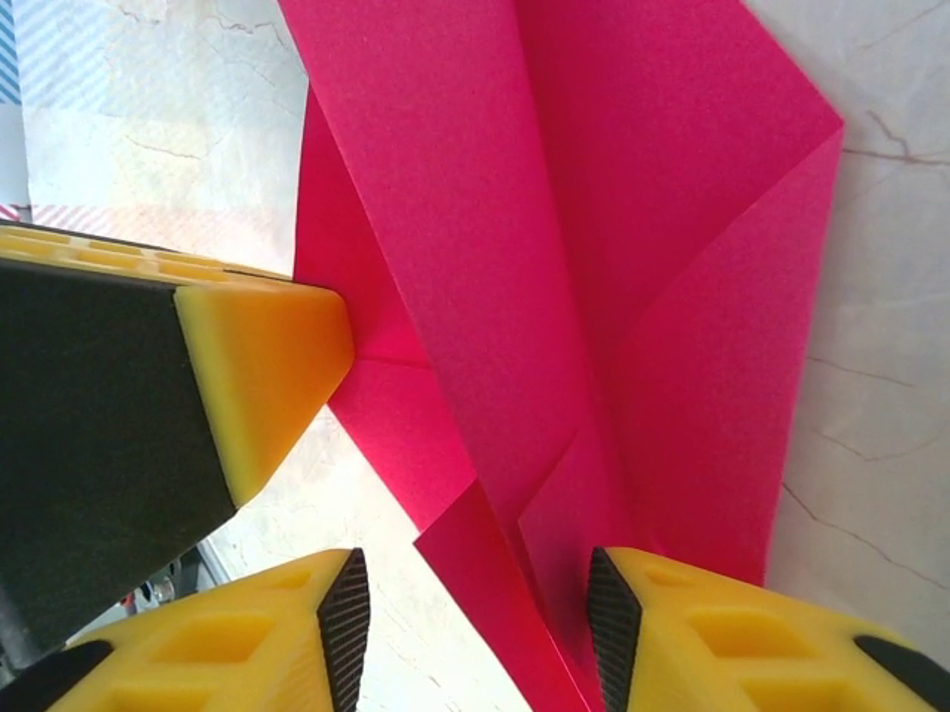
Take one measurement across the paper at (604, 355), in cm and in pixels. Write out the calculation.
Actual size ≈ 8.0 cm
Edge pixels: (358, 355), (803, 355)
Size in the image = 803 - 358 = 445 px
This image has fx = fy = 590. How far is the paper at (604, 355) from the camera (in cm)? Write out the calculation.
Depth = focal length * actual size / size in the image = 590 * 8.0 / 445 = 10.6 cm
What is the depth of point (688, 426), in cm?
9.6
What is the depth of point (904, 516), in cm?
7.9
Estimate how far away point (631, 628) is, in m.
0.071
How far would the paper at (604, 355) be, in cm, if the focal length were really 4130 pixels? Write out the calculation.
Depth = focal length * actual size / size in the image = 4130 * 8.0 / 445 = 74.2 cm
